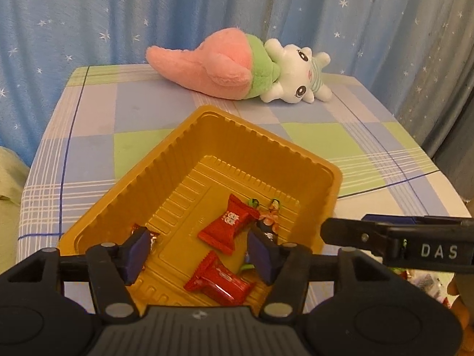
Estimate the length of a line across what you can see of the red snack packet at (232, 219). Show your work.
Actual size: about 6.1 cm
Edges: (212, 246), (245, 203)
Size in the image = sqrt((245 - 212)^2 + (246 - 203)^2) = 54 px
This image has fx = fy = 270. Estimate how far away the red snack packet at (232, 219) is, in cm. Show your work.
Depth = focal length * actual size / size in the image = 270 * 6.1 / 54 = 30.5 cm
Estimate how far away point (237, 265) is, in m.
0.283
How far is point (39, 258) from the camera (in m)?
0.081
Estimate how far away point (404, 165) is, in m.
0.441
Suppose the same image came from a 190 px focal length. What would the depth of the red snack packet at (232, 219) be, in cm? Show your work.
Depth = focal length * actual size / size in the image = 190 * 6.1 / 54 = 21.5 cm
